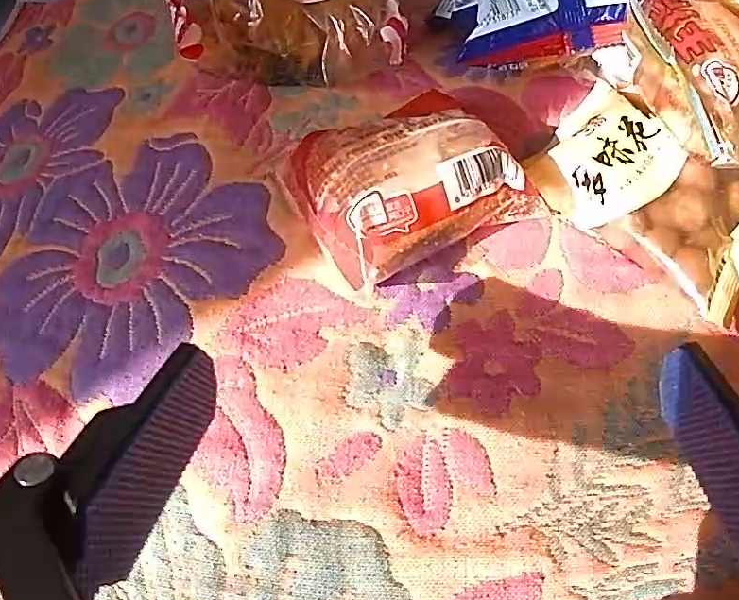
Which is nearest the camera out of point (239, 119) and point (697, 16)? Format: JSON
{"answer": "point (697, 16)"}
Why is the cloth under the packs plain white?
It isn't, it has a colourful floral pattern.
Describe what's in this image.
Several packaged food items lie on a sunlit floral cloth, with the two dark ridged jaws of a gripper reaching in from the sides.
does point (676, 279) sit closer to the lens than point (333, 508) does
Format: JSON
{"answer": false}
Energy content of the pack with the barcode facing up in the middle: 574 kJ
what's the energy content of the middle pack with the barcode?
It's listed as 574 kJ.
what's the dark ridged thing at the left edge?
a gripper jaw
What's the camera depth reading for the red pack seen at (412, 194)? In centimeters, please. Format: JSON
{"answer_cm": 16.3}
